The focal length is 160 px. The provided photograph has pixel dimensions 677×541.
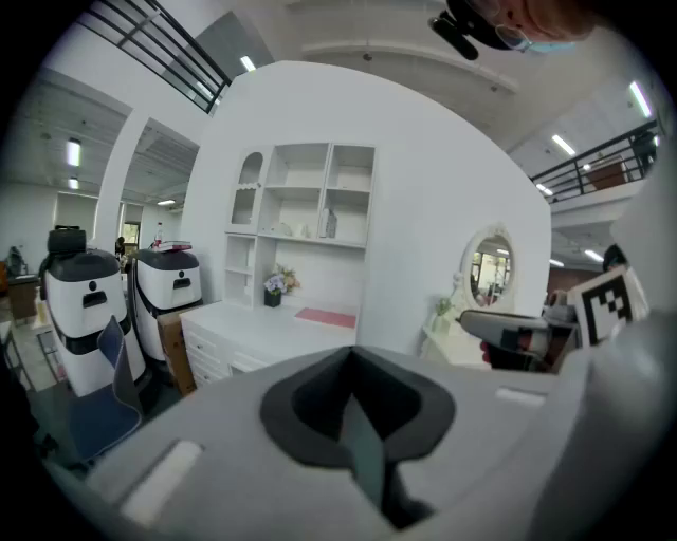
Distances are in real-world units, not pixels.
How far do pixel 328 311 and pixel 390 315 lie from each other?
18.43 inches

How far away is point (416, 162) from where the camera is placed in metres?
1.01

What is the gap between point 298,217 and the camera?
45.52 inches

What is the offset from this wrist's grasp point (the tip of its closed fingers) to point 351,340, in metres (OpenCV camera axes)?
(0.038, 0.327, 0.699)

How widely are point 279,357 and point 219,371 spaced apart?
0.49m

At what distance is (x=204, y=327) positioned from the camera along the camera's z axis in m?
0.68

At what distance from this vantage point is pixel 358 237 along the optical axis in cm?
111.1

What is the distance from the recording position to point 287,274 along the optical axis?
117.6 cm

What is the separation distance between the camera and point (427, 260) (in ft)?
3.52

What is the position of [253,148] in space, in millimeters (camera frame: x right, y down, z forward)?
(-650, -881, 902)

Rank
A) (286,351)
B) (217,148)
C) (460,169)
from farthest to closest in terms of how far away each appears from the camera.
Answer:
1. (217,148)
2. (460,169)
3. (286,351)

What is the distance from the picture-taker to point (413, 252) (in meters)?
1.08

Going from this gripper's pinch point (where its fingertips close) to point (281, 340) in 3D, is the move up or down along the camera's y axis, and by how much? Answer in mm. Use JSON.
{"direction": "down", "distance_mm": 300}

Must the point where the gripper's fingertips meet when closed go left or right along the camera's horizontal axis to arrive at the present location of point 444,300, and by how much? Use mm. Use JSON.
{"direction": "right", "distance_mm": 678}

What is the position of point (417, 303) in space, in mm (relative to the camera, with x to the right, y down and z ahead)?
(547, 253, 1105)

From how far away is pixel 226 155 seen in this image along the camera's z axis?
1220 millimetres

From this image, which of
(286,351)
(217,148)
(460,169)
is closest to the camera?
(286,351)

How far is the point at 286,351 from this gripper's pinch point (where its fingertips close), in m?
0.68

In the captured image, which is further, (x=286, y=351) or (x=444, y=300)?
(x=444, y=300)

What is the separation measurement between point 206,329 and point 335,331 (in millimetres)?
718

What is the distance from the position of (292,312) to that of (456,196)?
1.49 metres

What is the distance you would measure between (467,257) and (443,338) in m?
0.60

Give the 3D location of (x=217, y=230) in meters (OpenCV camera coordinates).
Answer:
(-1.224, -0.379, 1.300)

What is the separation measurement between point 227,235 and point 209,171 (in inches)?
41.36

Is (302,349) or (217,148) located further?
(217,148)

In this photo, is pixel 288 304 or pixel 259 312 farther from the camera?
pixel 288 304

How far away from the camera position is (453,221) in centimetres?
101.8
